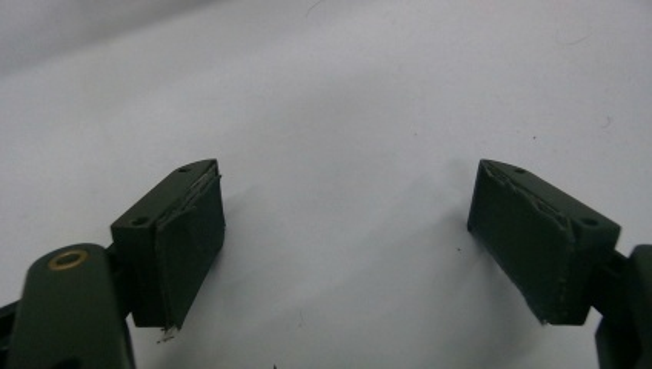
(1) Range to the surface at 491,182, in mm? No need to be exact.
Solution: About 86 millimeters
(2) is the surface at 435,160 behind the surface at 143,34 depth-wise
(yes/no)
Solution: No
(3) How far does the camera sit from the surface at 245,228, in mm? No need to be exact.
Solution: About 106 millimeters
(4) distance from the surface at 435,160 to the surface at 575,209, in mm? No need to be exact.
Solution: About 51 millimeters
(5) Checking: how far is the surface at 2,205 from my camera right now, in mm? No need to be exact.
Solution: About 109 millimeters
